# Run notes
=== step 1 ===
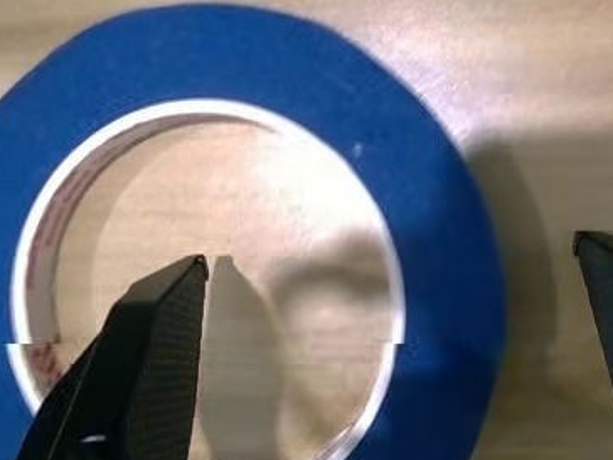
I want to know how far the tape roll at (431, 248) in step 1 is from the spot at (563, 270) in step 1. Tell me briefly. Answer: Straight line: 3.1 centimeters.
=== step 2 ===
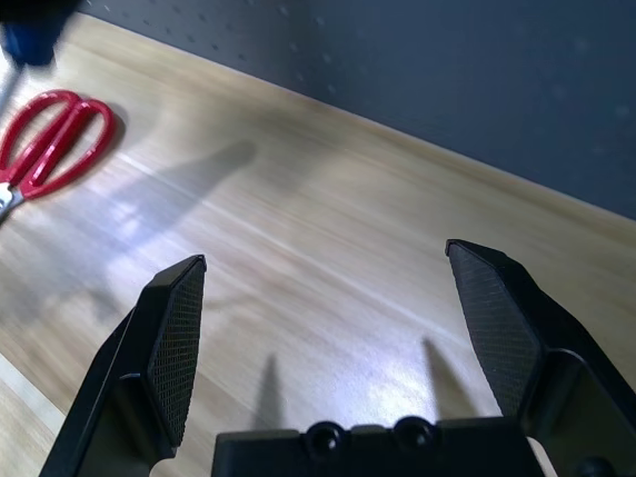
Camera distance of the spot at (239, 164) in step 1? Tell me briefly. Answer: 15.9 centimeters, roughly.
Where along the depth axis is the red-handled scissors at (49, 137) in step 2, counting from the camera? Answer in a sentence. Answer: Its depth is about 29.4 centimeters.
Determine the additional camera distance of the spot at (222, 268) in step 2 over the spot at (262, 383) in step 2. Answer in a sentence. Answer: The gap is 3.3 centimeters.
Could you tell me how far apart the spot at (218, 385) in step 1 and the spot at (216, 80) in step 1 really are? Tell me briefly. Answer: ~7.2 centimeters
